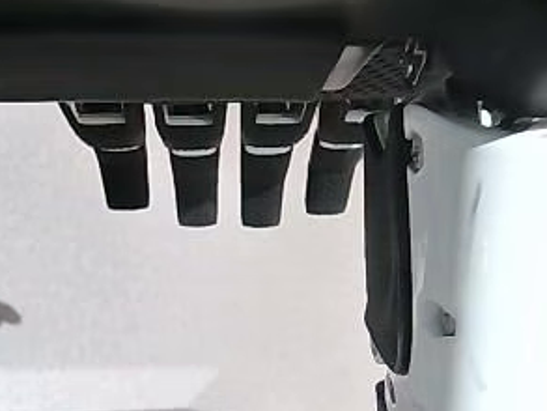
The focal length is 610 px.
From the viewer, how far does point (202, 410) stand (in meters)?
0.721

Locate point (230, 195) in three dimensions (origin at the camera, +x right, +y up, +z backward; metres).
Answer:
(-0.059, 0.013, -0.842)

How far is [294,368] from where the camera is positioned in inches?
32.90

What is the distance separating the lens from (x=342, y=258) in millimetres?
957

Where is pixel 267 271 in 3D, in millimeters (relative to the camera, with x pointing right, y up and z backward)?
(-7, -95, -850)

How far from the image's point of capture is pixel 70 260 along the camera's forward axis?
26.14 inches

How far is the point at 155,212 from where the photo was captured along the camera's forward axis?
0.756 meters

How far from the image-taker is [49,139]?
0.690m

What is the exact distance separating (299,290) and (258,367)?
138 millimetres

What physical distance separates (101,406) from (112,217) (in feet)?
0.722

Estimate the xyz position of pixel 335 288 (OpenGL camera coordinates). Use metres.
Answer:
(0.096, -0.129, -0.927)

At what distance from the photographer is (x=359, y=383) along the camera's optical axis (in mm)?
910

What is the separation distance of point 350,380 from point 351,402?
33 millimetres

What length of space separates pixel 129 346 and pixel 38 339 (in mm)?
108

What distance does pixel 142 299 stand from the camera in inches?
28.00

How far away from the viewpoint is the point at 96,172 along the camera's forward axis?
0.715 m

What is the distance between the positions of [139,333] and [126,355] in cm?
3.2

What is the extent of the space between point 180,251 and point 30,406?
10.29 inches
